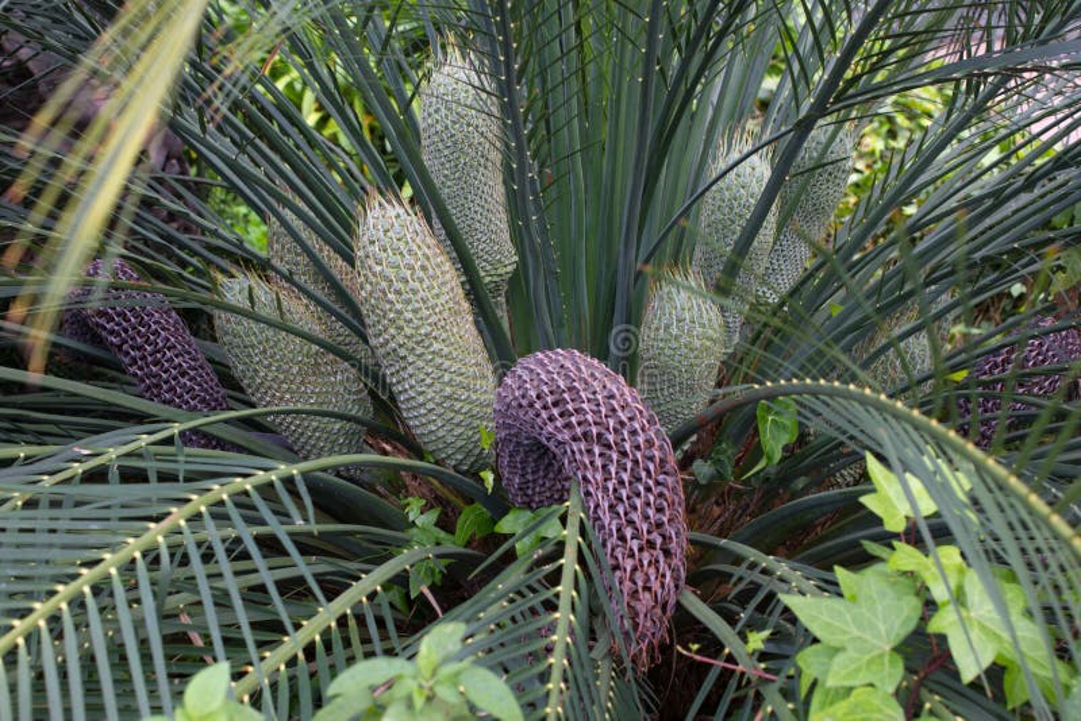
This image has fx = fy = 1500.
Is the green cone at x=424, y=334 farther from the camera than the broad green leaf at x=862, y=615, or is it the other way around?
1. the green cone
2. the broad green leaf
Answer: 1
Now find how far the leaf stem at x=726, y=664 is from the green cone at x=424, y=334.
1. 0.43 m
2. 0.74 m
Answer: 1
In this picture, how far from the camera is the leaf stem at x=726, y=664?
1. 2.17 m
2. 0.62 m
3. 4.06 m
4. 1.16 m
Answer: 4
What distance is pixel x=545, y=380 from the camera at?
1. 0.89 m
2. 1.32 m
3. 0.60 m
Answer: 2
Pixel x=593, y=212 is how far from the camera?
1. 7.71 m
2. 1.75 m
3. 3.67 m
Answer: 2
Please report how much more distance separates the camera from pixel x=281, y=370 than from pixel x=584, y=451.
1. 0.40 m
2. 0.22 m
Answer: 2
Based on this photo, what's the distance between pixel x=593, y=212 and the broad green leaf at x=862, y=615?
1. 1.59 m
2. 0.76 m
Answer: 2
